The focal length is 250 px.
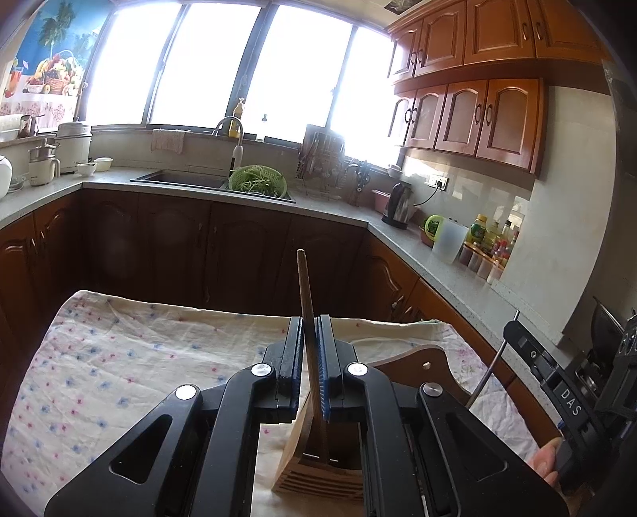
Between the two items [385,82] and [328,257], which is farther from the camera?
[385,82]

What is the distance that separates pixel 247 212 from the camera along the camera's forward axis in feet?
3.343

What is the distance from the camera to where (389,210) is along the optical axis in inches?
47.58

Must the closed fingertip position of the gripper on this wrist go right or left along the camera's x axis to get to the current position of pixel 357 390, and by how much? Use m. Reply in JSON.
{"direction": "right", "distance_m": 0.017}

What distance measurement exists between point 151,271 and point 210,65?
146.0cm

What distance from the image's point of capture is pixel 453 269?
2.642 ft

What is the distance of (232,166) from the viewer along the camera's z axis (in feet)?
4.272

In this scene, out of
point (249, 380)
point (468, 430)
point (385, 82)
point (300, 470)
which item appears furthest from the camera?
point (385, 82)

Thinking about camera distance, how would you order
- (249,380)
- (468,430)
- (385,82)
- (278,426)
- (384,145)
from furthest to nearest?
(384,145) > (385,82) > (278,426) > (249,380) > (468,430)

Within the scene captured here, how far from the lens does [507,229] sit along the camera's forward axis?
2.802 ft

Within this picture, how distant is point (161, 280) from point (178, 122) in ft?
3.742

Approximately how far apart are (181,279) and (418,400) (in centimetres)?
121.8

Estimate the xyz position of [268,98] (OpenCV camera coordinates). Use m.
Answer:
(-0.263, -1.137, 1.426)

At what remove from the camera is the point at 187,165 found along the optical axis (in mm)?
1327

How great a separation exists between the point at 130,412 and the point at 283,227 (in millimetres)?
955

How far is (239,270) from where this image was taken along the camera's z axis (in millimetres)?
1135

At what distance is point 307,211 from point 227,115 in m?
1.012

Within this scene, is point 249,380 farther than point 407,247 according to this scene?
No

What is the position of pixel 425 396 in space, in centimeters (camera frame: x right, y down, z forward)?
(3.8, 4.3, 6.3)

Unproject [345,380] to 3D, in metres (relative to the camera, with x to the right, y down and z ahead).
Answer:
(0.013, 0.041, 0.077)

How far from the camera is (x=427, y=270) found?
72.2 centimetres

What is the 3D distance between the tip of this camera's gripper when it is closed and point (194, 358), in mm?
244

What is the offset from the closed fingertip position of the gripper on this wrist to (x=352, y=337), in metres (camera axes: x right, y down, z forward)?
(0.080, 0.097, 0.276)

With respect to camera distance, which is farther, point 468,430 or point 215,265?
point 215,265

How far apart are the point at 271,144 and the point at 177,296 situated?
1054mm

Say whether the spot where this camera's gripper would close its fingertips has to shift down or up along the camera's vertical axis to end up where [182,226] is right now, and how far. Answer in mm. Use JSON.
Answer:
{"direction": "up", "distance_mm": 188}

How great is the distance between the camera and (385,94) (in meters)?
1.497
